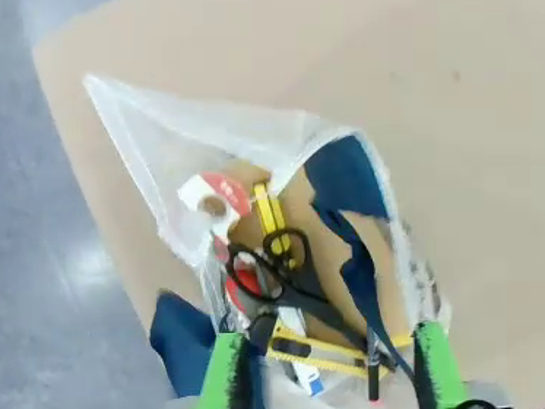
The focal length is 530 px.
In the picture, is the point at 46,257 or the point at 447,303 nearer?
the point at 447,303

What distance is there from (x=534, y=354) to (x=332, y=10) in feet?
1.341

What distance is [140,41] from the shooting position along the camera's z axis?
0.482 metres

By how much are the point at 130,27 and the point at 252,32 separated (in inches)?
4.67

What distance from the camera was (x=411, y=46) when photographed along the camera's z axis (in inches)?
18.30

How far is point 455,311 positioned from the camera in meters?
0.502

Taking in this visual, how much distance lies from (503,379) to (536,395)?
0.166 ft

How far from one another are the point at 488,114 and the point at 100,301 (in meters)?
1.302

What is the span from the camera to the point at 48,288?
1.503 metres

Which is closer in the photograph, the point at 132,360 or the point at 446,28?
the point at 446,28

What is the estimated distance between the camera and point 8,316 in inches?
60.34

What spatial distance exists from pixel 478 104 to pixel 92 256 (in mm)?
1255

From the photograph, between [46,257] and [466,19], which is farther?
[46,257]

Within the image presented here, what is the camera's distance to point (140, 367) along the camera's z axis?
151.5 centimetres

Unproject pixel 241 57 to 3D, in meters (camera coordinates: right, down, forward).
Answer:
(-0.030, -0.136, 0.478)

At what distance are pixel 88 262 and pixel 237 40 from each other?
1.164 meters

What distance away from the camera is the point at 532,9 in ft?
1.474

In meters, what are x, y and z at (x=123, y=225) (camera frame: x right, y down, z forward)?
(-0.148, 0.020, 0.512)

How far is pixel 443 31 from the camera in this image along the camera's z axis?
0.460 metres

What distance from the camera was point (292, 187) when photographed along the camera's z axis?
460mm

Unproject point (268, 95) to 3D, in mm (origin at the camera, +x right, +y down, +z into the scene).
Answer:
(-5, -100, 482)
